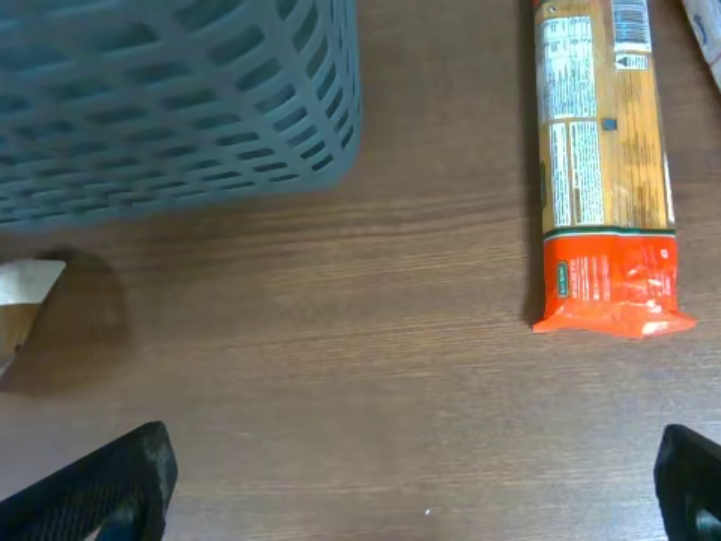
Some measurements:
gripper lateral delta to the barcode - right: 6.1 inches
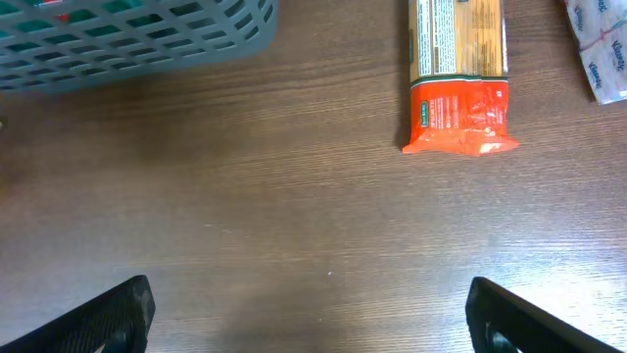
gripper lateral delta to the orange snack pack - right: 5.2 inches
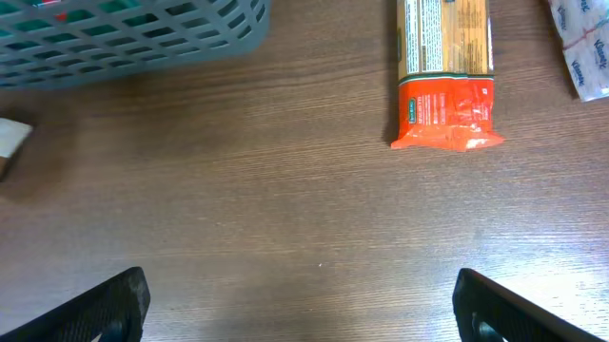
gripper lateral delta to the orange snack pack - right: 5.2 inches
